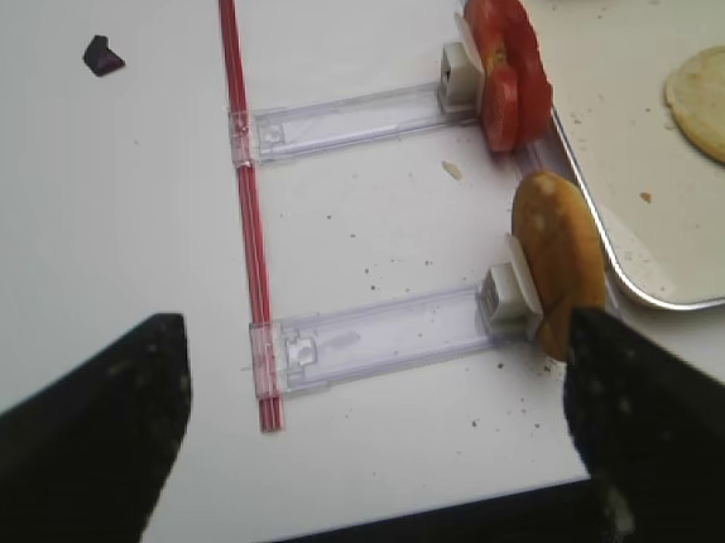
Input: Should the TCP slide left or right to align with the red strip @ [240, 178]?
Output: left
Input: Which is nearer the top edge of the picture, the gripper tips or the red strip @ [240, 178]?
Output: the red strip @ [240, 178]
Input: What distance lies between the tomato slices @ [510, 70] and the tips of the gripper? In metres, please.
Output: about 0.243m
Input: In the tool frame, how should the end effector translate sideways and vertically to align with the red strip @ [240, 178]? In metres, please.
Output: left 0.079m; down 0.048m
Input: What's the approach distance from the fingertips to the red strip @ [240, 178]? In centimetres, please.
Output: about 25.3cm
